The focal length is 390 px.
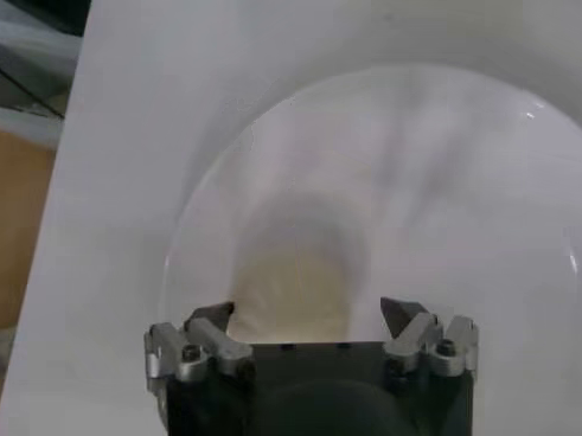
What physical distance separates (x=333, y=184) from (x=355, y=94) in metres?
0.058

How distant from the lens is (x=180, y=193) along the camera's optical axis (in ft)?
0.880

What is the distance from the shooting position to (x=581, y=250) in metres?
0.258

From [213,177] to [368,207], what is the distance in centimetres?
10.3

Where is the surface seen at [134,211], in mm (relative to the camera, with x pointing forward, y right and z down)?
(268, -107, -4)

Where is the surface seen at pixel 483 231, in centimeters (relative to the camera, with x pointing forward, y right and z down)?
(26.3, 13.1, 0.9)

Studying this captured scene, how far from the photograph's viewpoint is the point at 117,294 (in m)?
0.267

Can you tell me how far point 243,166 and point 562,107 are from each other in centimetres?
22.5

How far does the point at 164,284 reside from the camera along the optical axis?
244mm

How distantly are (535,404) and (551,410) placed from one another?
0.012 metres

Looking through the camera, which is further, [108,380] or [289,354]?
[108,380]

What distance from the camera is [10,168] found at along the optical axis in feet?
3.380

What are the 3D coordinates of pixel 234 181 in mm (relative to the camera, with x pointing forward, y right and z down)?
(244, -35, -22)

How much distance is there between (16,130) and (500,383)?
37.62 inches

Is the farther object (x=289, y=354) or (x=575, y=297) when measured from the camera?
(x=575, y=297)

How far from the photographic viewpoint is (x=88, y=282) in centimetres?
26.7

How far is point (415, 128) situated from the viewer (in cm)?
25.5

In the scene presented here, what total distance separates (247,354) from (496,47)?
0.865ft

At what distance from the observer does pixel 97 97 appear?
0.883ft

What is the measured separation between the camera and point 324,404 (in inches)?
4.84

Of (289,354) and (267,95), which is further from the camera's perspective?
(267,95)
